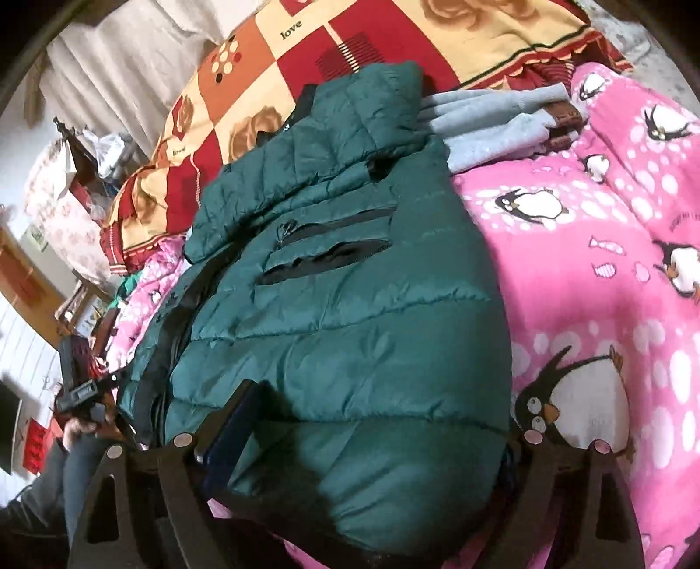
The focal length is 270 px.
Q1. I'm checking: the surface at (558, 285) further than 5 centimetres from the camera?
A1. yes

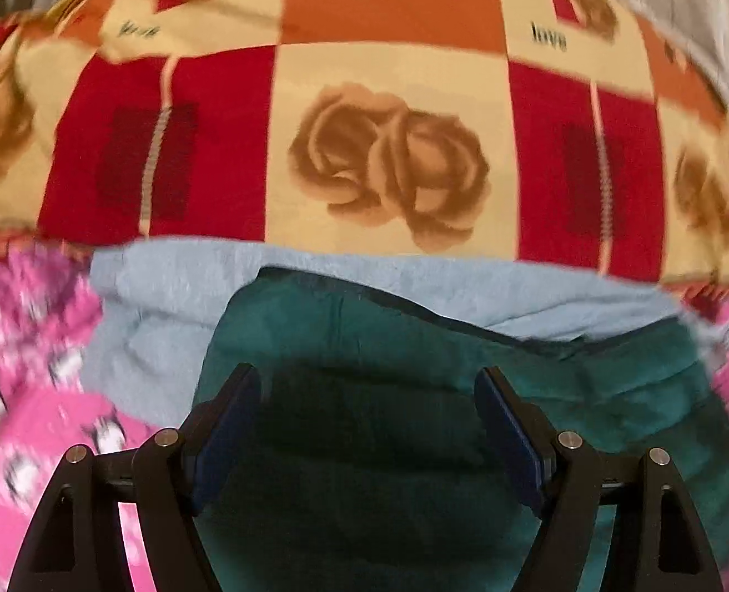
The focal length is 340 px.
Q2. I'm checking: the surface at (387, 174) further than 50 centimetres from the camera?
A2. no

